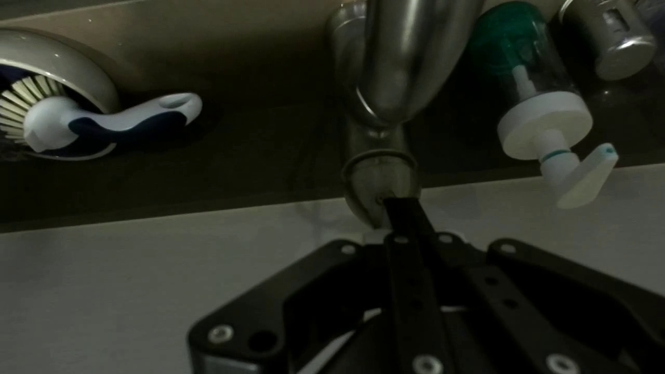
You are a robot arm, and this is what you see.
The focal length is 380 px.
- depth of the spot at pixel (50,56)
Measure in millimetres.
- It's roughly 298 millimetres from the lens.
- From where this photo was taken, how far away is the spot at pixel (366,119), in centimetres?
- Looks like 22.5 centimetres.
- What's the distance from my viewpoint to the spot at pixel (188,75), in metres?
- Around 0.349 metres.
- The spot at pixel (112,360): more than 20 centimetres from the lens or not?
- Yes
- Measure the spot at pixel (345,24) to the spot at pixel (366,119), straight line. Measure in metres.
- It's about 0.111 metres.
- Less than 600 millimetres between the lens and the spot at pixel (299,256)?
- Yes
